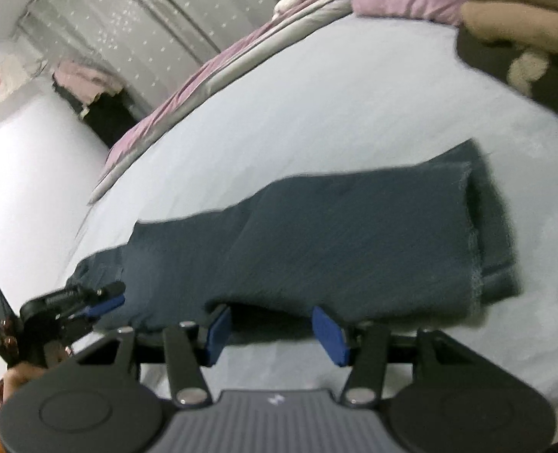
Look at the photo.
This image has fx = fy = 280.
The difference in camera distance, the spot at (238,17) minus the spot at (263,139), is 1425 mm.
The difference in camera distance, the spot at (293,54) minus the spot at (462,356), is 764 mm.
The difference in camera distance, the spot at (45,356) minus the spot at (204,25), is -1754 mm.
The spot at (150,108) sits 2457 mm from the camera.
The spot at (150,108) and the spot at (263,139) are 2526 mm apart.
